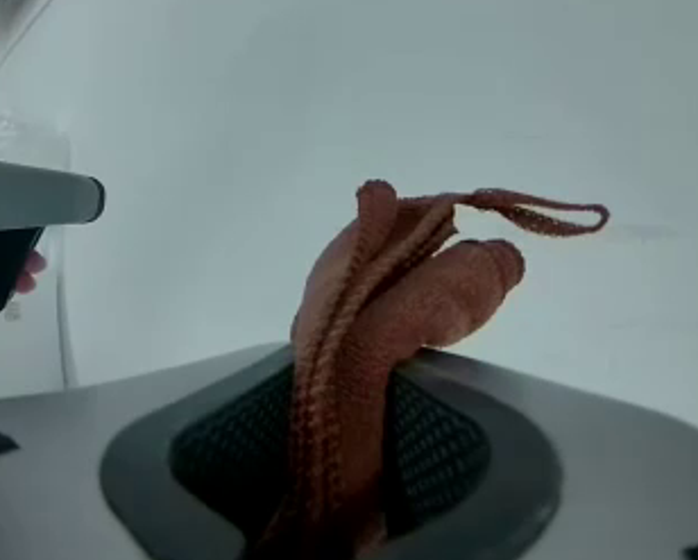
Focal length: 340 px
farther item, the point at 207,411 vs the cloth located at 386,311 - The cloth located at 386,311
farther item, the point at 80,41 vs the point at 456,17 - The point at 80,41
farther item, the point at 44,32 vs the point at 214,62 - The point at 44,32
